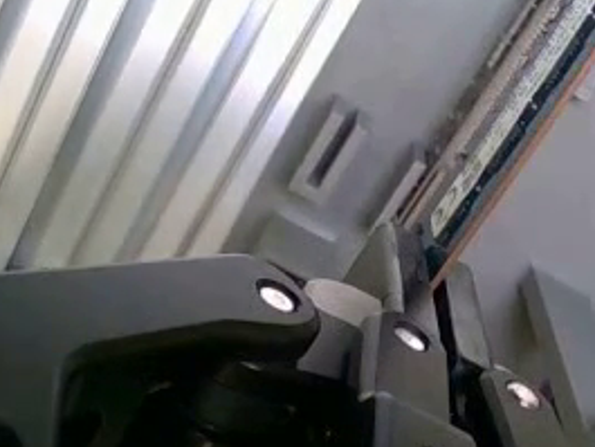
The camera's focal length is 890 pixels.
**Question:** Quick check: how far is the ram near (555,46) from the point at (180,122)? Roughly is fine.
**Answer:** From the ram near (555,46) to the point at (180,122) it is 23 cm.

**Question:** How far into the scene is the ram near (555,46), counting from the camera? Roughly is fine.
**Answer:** Relative to the camera, the ram near (555,46) sits at a depth of 15 cm.

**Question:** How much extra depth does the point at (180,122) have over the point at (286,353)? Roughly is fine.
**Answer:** Taking the point at (286,353) as the reference, the point at (180,122) is farther away by 26 cm.

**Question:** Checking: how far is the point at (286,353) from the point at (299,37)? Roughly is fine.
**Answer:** The Euclidean distance from the point at (286,353) to the point at (299,37) measures 26 cm.

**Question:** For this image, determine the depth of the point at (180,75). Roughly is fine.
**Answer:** Relative to the camera, the point at (180,75) sits at a depth of 36 cm.

